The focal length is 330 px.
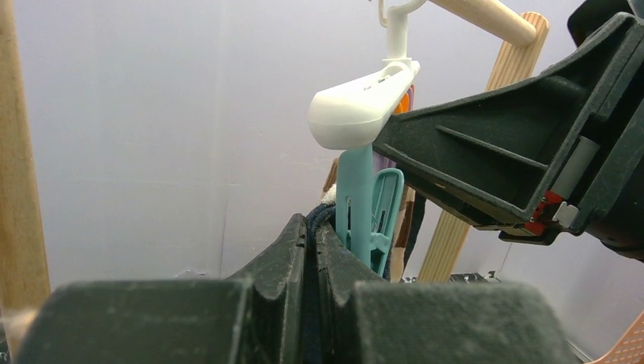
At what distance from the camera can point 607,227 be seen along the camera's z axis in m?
0.15

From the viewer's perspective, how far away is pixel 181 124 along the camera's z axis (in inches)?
22.59

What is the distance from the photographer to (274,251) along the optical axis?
3.97 inches

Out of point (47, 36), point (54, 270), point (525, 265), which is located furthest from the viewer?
point (525, 265)

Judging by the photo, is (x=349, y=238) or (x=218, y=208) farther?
(x=218, y=208)

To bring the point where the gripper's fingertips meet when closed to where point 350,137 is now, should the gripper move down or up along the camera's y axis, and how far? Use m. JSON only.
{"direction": "up", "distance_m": 0.033}

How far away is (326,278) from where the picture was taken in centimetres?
8.0

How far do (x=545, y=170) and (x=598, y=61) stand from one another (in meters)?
0.06

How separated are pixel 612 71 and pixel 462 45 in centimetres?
62.9

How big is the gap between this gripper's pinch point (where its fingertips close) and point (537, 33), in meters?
0.43

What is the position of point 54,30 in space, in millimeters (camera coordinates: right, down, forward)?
(-383, -226, 474)

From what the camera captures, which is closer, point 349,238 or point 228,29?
point 349,238

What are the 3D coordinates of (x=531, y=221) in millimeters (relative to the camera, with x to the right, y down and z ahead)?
(93, 16, 140)

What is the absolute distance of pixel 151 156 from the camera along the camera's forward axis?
1.893ft

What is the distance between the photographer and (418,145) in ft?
0.51

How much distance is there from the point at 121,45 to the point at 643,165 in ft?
2.01

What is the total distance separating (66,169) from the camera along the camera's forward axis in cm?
54.1

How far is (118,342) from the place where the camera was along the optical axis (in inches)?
1.18

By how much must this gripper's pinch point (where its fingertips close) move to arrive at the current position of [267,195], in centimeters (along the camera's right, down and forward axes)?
(-9.6, 0.3, 52.1)

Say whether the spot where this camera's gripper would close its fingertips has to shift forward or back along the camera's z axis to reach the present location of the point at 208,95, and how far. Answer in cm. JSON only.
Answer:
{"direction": "forward", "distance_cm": 42.2}

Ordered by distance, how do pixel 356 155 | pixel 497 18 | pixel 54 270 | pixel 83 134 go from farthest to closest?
1. pixel 54 270
2. pixel 83 134
3. pixel 497 18
4. pixel 356 155

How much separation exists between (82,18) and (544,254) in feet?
3.58

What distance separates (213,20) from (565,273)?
3.111 feet

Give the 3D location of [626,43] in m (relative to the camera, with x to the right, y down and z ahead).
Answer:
(0.127, -0.058, 0.133)

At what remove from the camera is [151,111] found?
1.813ft

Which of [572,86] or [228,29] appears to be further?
[228,29]

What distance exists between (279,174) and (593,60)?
1.831ft
